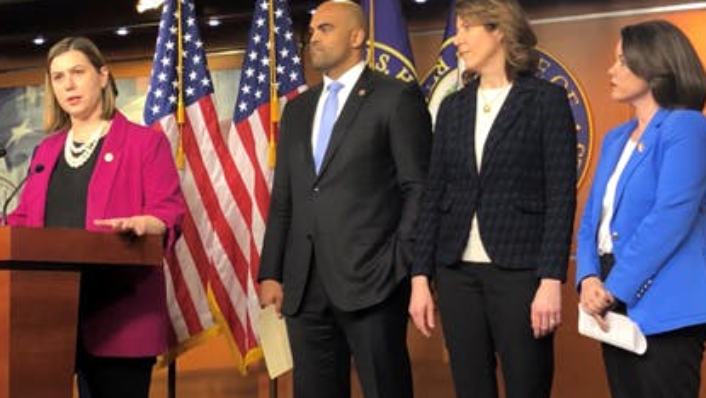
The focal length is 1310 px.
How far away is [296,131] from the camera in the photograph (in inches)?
165

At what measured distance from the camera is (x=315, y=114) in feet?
13.7

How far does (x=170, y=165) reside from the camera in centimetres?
367

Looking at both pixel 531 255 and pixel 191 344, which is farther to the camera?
pixel 191 344

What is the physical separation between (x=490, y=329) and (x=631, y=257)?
1.58 feet

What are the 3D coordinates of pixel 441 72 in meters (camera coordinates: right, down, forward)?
(0.34, -0.49, 5.12)

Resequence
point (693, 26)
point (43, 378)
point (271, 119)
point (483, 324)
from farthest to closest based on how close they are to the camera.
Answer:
point (693, 26), point (271, 119), point (483, 324), point (43, 378)

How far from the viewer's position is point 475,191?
361cm

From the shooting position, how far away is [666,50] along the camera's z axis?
11.0 ft

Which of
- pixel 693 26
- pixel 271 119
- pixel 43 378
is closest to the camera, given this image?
pixel 43 378

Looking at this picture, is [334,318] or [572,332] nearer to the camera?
[334,318]

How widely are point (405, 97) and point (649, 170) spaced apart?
0.92m

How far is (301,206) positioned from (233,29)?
3.80 m

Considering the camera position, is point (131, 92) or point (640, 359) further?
point (131, 92)

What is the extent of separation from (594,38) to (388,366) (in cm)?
361

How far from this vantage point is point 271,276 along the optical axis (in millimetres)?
4166

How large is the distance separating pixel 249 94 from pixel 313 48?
1289mm

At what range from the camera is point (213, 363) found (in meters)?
7.53

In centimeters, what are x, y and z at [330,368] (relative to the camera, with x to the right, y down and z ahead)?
(-7, 53, 409)

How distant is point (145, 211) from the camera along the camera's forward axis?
142 inches

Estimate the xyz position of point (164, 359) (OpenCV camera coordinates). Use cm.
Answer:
(-88, 75, 604)

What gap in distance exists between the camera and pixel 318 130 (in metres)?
4.14

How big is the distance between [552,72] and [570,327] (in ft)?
4.47
